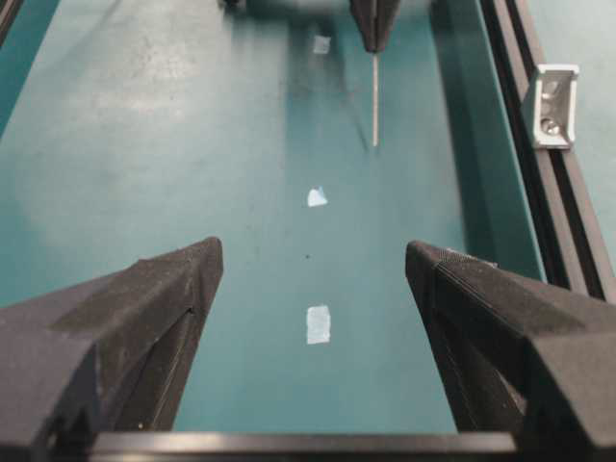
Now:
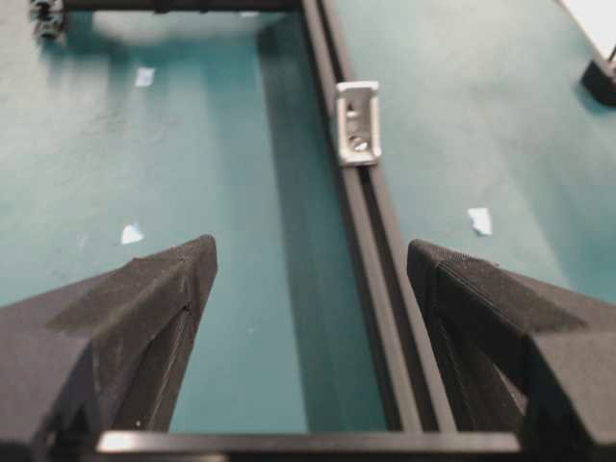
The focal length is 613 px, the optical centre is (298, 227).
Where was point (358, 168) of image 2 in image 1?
[550, 152]
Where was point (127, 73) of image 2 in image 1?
[306, 41]
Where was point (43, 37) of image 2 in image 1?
[225, 1]
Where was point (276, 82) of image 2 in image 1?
[451, 56]
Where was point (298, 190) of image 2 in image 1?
[476, 167]
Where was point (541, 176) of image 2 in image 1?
out of view
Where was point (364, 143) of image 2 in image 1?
[556, 127]
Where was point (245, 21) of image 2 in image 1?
out of view
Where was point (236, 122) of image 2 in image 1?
[412, 95]
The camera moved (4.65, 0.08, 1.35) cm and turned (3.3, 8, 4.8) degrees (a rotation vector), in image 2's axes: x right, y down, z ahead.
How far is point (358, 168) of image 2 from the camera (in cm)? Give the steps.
In image 1: (550, 152)
Lens distortion: small
Without the rotation = (550, 152) rotated by (-3.3, -8, -4.8) degrees = (448, 174)
Shift in x = 448 - 358 = 90 px
Pixels from centre = 448 - 298 = 150 px
Depth = (focal length × move right - pixels from centre × move ahead) / shift = (613 × 4.65 - 150 × 1.35) / 90 = (2850.45 - 202.5) / 90 = 2647.95 / 90 = 29.4 cm
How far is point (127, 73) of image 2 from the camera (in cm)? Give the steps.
In image 1: (306, 41)
Lens distortion: small
Without the rotation = (306, 41) rotated by (-3.3, -8, -4.8) degrees = (207, 81)
Shift in x = 207 - 127 = 80 px
Pixels from centre = 207 - 298 = -91 px
Depth = (focal length × move right - pixels from centre × move ahead) / shift = (613 × 4.65 - (-91) × 1.35) / 80 = (2850.45 - (-122.85)) / 80 = 2973.3 / 80 = 37.2 cm
